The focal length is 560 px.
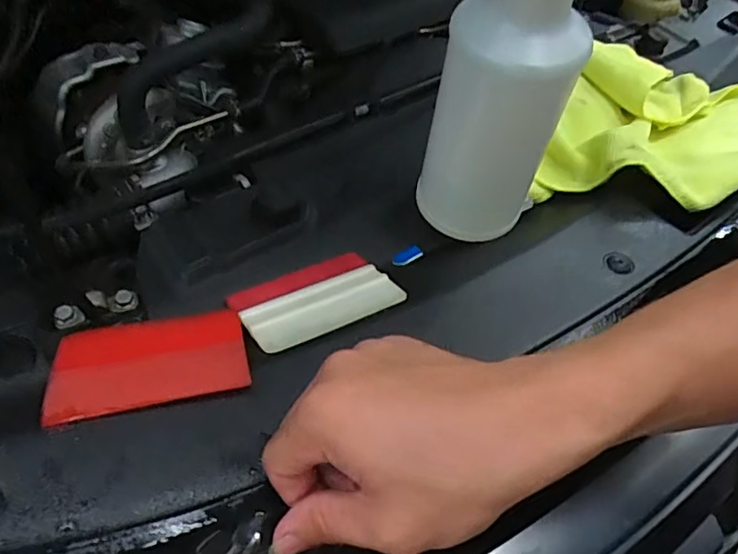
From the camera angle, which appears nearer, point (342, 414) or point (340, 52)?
point (342, 414)

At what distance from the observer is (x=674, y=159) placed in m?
0.48

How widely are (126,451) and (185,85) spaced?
0.42m

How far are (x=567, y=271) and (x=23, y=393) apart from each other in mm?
348

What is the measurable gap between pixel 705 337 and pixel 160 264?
319mm

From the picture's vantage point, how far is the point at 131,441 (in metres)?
0.27

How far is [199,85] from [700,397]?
0.54 metres

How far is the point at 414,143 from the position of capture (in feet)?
1.67

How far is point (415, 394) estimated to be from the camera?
225 millimetres

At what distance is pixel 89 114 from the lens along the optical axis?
578mm

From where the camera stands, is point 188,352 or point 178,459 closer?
point 178,459

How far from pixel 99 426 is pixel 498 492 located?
7.64 inches

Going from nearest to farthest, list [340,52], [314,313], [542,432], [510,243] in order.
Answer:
[542,432] → [314,313] → [510,243] → [340,52]

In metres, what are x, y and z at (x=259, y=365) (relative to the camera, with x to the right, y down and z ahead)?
(-0.062, 0.050, 0.315)

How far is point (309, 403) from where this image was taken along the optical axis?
22.4 cm

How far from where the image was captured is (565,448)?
0.707 feet

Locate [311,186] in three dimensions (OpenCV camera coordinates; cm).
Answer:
(-4.5, -7.1, 44.0)

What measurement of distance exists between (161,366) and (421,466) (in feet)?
0.54

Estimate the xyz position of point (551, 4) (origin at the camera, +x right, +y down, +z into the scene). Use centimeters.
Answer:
(11.8, -17.5, 35.7)

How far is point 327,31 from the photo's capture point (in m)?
0.64

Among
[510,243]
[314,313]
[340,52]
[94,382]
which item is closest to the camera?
[94,382]

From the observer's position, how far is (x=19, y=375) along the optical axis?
306 mm

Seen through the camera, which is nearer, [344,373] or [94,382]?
[344,373]
